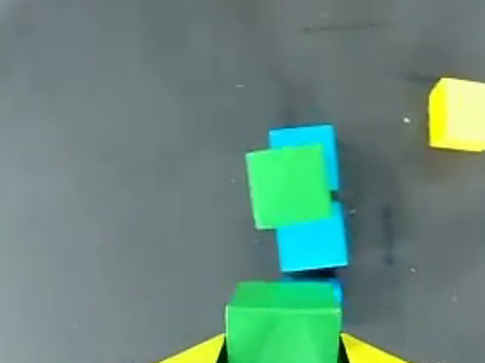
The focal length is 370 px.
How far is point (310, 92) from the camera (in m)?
0.199
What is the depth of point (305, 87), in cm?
19.9
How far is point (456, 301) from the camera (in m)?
0.189
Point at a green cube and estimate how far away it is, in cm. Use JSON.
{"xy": [282, 323], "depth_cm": 9.2}
